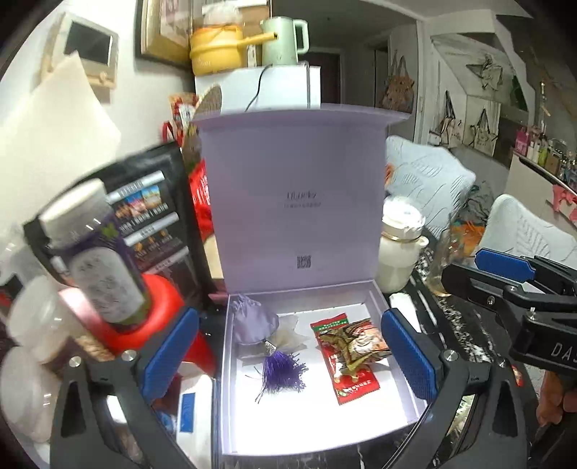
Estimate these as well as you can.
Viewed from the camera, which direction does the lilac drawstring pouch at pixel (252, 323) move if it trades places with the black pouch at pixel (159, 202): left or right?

Left

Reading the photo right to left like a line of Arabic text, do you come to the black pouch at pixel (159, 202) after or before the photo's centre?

After

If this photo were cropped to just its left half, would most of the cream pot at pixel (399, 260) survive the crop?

No

